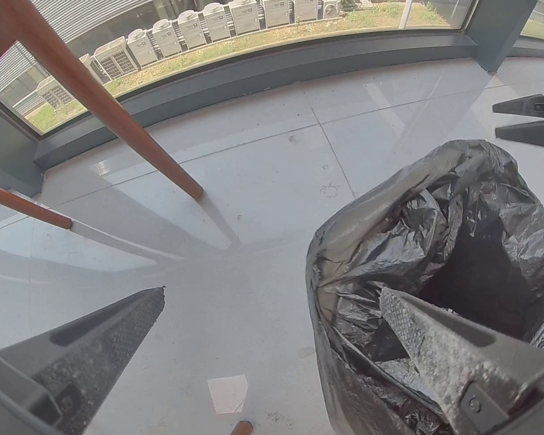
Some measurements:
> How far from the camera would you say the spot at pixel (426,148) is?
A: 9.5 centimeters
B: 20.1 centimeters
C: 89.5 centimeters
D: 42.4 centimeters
D
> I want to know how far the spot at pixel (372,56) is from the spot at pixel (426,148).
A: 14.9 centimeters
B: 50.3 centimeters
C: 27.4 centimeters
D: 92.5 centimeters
C
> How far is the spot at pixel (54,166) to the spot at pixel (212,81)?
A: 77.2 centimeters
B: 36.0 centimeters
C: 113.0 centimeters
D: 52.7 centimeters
D
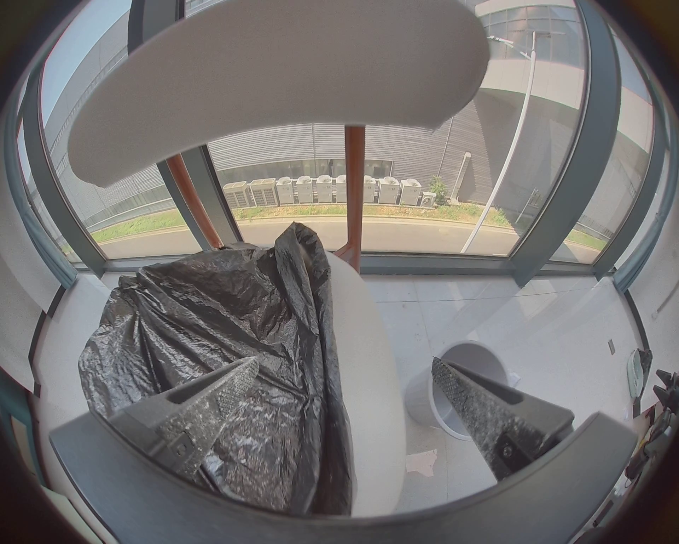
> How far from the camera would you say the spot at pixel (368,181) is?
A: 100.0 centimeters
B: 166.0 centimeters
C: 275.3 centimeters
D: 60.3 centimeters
D
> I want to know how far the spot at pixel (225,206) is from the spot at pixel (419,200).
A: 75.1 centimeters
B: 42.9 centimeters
A
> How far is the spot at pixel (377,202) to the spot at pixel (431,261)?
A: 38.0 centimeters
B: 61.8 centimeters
A
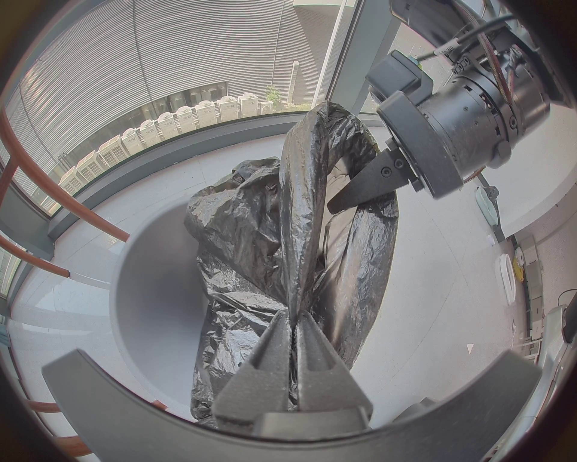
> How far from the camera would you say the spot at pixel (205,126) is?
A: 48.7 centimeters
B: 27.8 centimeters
A
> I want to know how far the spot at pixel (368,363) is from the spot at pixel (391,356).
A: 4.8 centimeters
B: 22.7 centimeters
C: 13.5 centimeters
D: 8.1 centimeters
D
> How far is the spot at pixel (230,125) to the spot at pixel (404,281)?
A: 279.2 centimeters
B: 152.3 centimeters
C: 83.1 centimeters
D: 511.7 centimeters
C
